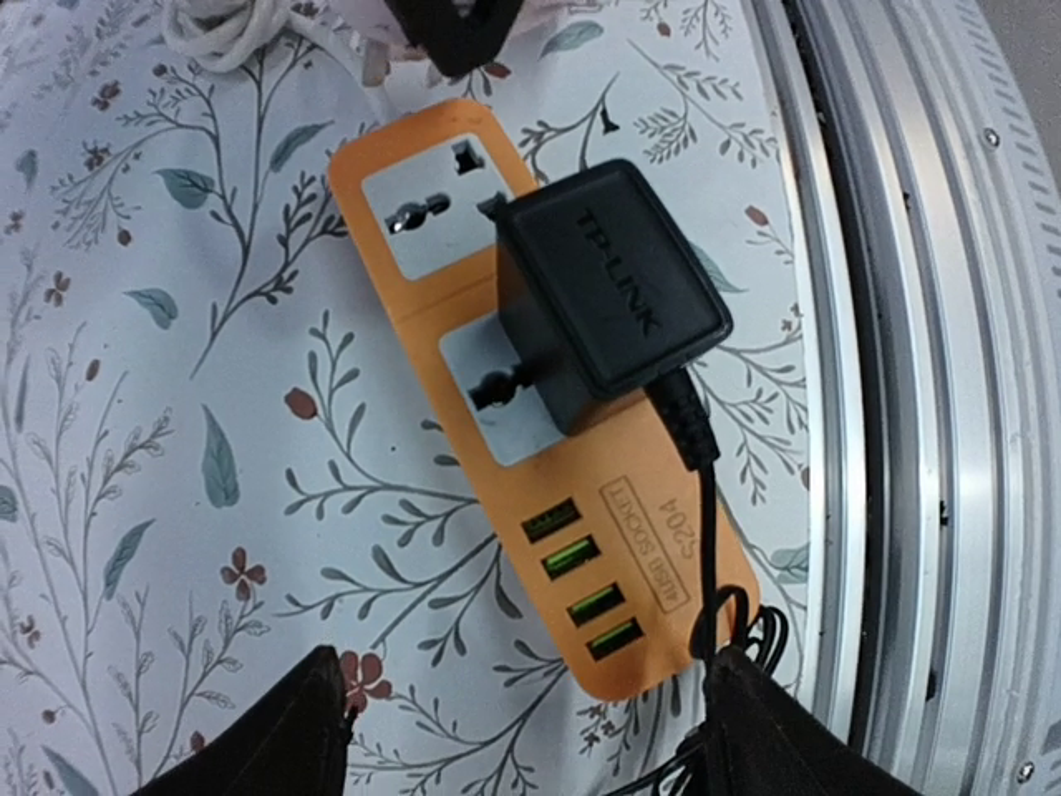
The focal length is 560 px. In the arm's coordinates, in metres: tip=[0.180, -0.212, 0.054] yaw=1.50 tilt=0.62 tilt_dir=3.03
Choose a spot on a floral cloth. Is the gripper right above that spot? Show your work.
Floral cloth: at (234, 488)
Going straight down, the gripper lands at: (521, 617)
Offset right in the image ≈ -0.086 m
Offset up in the image ≈ 0.033 m
Image right, in the arm's axes = (cos(yaw), sin(yaw)) = (cos(1.50), sin(1.50)) = (0.071, 0.997)
Image up, in the arm's axes = (-sin(yaw), cos(yaw)) = (-0.997, 0.071)
Move = offset right * image right + offset up * image up = -0.086 * (0.071, 0.997) + 0.033 * (-0.997, 0.071) = (-0.039, -0.083) m
Goal = tip + move = (0.180, -0.212) + (-0.039, -0.083) = (0.141, -0.295) m
Distance to move = sqrt((-0.039)^2 + (-0.083)^2) = 0.092 m
Lined up (within 0.02 m)? 0.092 >= 0.02, so no
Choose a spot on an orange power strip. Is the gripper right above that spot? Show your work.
Orange power strip: at (594, 514)
Going straight down, the gripper lands at: (521, 617)
Offset right in the image ≈ 0.015 m
Offset up in the image ≈ 0.030 m
Image right, in the arm's axes = (cos(yaw), sin(yaw)) = (cos(1.50), sin(1.50)) = (0.071, 0.997)
Image up, in the arm's axes = (-sin(yaw), cos(yaw)) = (-0.997, 0.071)
Move = offset right * image right + offset up * image up = 0.015 * (0.071, 0.997) + 0.030 * (-0.997, 0.071) = (-0.029, 0.017) m
Goal = tip + move = (0.180, -0.212) + (-0.029, 0.017) = (0.151, -0.195) m
Distance to move = sqrt((-0.029)^2 + 0.017^2) = 0.034 m
Lined up (within 0.02 m)? 0.034 >= 0.02, so no
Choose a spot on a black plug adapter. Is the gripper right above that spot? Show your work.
Black plug adapter: at (609, 302)
Going straight down, the gripper lands at: (521, 617)
Offset right in the image ≈ 0.011 m
Offset up in the image ≈ 0.062 m
Image right, in the arm's axes = (cos(yaw), sin(yaw)) = (cos(1.50), sin(1.50)) = (0.071, 0.997)
Image up, in the arm's axes = (-sin(yaw), cos(yaw)) = (-0.997, 0.071)
Move = offset right * image right + offset up * image up = 0.011 * (0.071, 0.997) + 0.062 * (-0.997, 0.071) = (-0.061, 0.015) m
Goal = tip + move = (0.180, -0.212) + (-0.061, 0.015) = (0.119, -0.197) m
Distance to move = sqrt((-0.061)^2 + 0.015^2) = 0.063 m
Lined up (within 0.02 m)? 0.063 >= 0.02, so no
